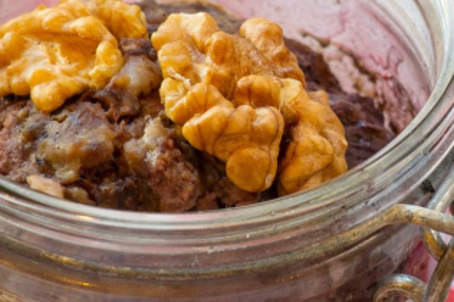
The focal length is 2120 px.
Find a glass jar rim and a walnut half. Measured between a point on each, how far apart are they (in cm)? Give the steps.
Glass jar rim: at (220, 222), depth ~ 26.2 cm
Walnut half: at (247, 104), depth ~ 28.9 cm
Difference across the image ~ 1.5 cm
Depth difference = 28.9 - 26.2 = 2.7 cm
Straight-line distance = sqrt(difference across the image**2 + depth difference**2) = sqrt(1.5**2 + 2.7**2) = 3.1 cm
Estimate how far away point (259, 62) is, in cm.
29.8
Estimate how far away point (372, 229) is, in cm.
27.3
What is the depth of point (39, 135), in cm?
28.9
